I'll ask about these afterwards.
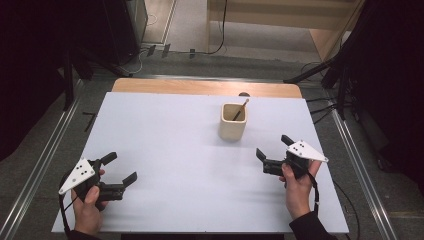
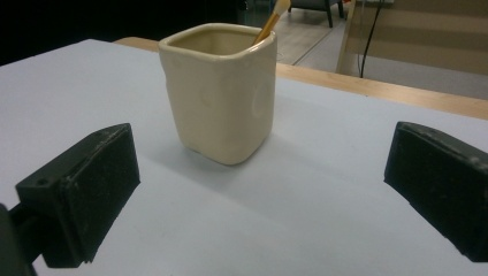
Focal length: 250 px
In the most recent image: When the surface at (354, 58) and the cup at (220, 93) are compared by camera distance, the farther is the surface at (354, 58).
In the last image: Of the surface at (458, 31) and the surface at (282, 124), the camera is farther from the surface at (458, 31).
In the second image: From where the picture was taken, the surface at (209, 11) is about 1.40 m away.
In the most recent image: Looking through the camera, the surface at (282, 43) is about 2.72 m away.
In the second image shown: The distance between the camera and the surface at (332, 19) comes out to 3.30 m.
